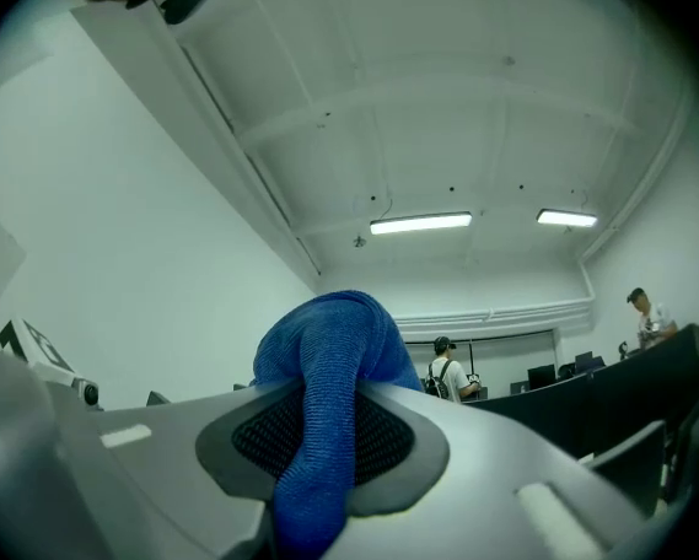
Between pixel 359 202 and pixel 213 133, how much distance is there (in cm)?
208.3

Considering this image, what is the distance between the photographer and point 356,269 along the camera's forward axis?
3.712m

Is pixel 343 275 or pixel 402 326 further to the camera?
pixel 343 275

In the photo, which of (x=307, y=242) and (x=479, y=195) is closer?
(x=479, y=195)

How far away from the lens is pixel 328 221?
277.4 centimetres

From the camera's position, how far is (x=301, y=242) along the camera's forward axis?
10.549 feet

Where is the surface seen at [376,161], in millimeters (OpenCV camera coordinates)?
(353, -1459, 2090)

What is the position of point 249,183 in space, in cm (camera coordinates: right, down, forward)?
(-127.5, -128.3, 208.5)

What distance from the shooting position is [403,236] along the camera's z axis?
305.4cm

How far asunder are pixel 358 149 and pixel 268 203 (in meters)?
1.382

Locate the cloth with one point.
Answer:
(332, 348)

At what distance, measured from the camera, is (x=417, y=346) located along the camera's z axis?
314.1cm

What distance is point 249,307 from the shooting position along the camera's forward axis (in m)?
1.670

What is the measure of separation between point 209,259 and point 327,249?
2412 mm

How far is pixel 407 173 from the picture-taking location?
2189 mm

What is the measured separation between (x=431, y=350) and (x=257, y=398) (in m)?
3.540

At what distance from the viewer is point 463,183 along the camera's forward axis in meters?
2.174

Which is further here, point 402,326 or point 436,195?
point 402,326
